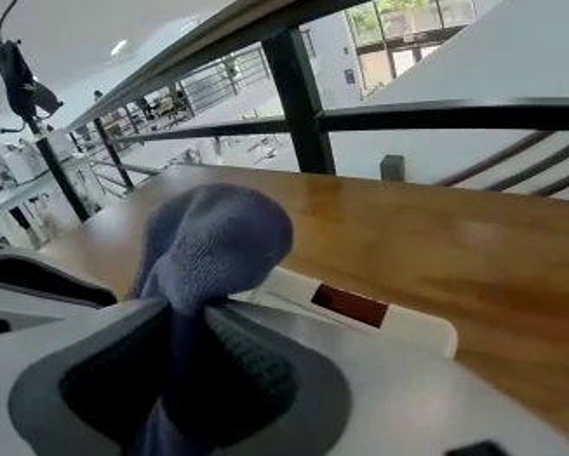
How far back from the lens is the surface at (247, 347)? Answer in cm. Return JSON.
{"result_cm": 9.0}
How far back from the lens is the blue cloth near (211, 235)? Answer in cm. Return JSON.
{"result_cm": 10.9}
How far back from the lens is the surface at (113, 319)? Answer in cm. Return JSON.
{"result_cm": 8.0}
How far back from the lens is the surface at (350, 209)? Answer in cm. Return JSON.
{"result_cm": 32.0}
How far back from the lens is the surface at (174, 53)? Answer in cm. Return JSON.
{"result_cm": 46.3}
